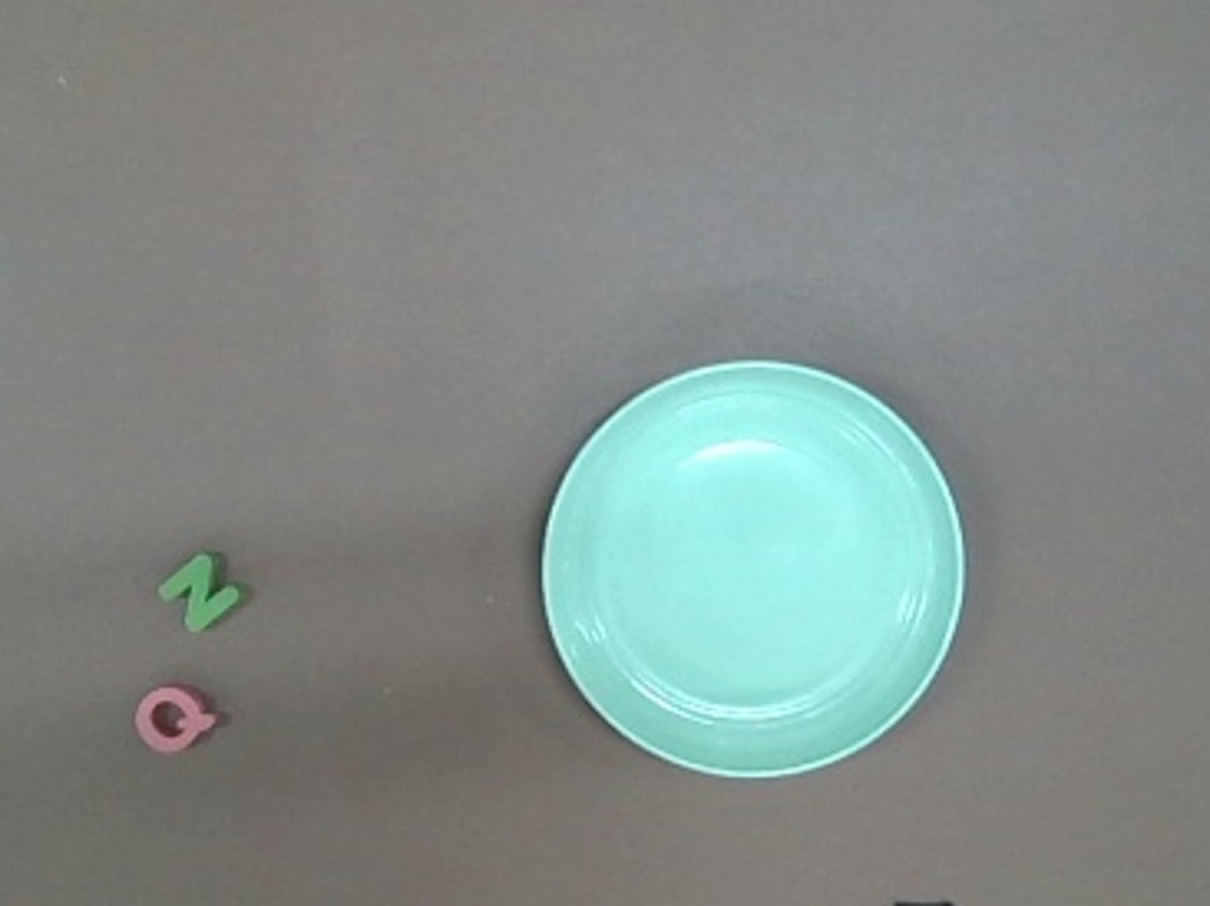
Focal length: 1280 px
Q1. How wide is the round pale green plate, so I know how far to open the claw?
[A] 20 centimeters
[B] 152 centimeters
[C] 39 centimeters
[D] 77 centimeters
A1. A

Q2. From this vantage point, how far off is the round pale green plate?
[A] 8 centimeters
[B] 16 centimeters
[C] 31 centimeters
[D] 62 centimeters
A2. D

